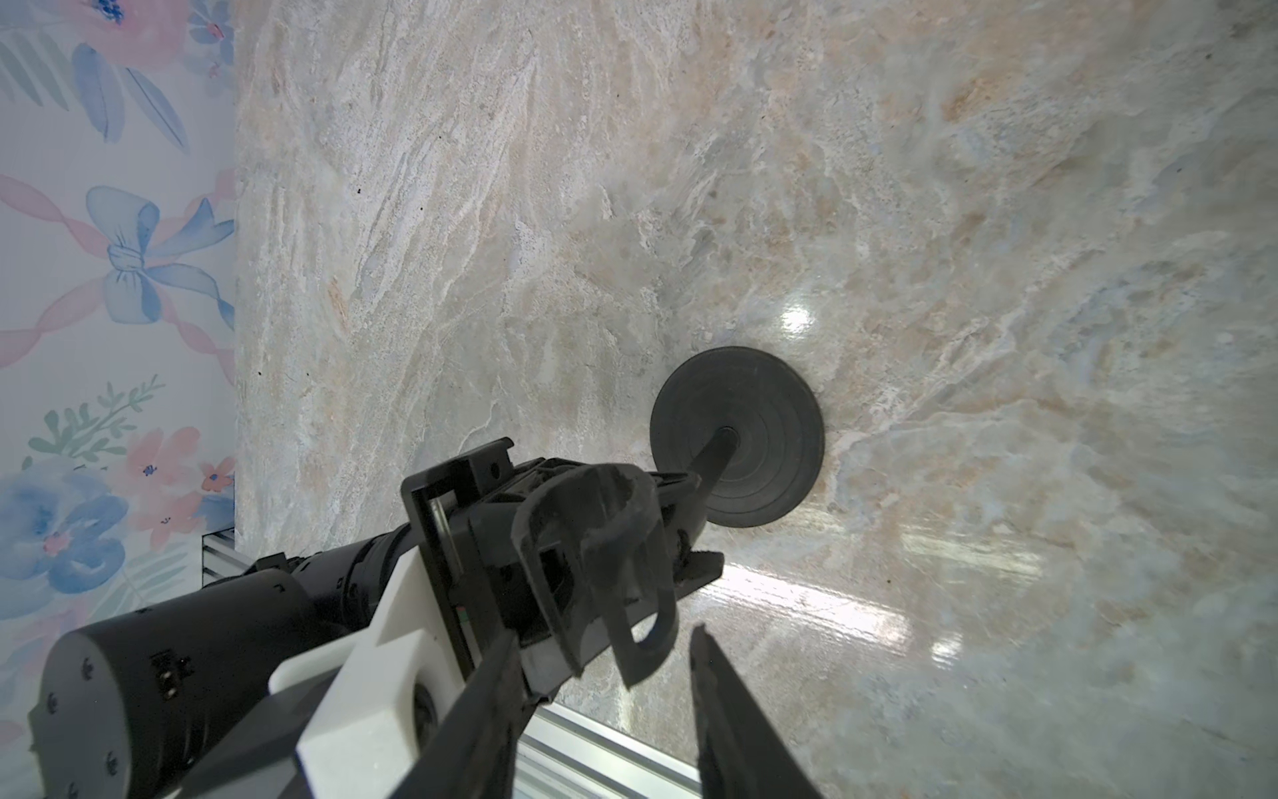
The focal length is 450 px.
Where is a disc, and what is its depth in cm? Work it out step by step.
Position in the image: (734, 387)
Edges: (676, 369), (804, 497)
Apparent size = √((804 - 676)² + (497 - 369)²) = 181 px
Actual size ≈ 11.7 cm
Distance from the camera = focal length · actual size / apparent size = 450 · 11.7 / 181 = 29.1 cm
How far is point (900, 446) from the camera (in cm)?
27.1
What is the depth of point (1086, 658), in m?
0.240
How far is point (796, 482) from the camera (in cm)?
29.3
